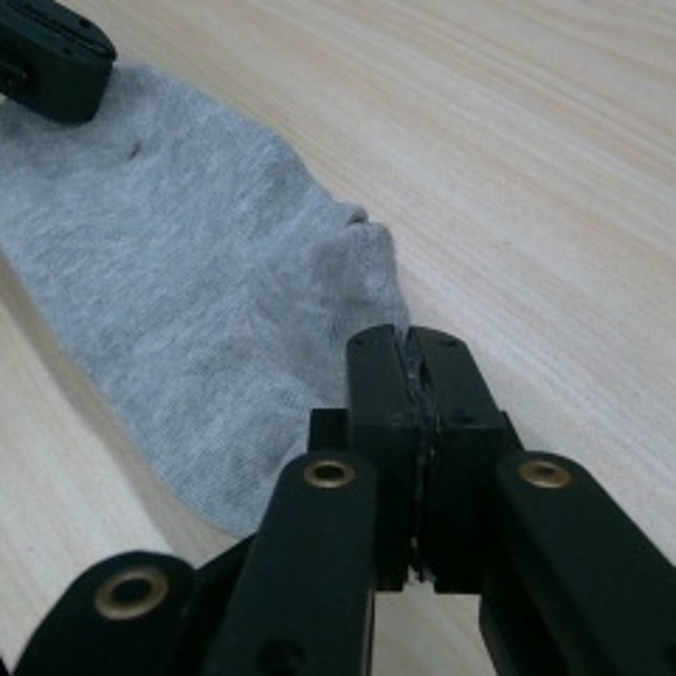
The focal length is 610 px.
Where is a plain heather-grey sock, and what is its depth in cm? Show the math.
Position in the image: (207, 274)
Edges: (85, 367), (281, 141)
Apparent size = sqrt((281 - 85)**2 + (367 - 141)**2) = 299 px
Physical size ~ 8.5 cm
Depth = focal length * physical size / apparent size = 610 * 8.5 / 299 = 17.3 cm
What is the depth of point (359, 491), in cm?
6.7
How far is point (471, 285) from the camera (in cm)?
17.0
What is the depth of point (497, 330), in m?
0.162
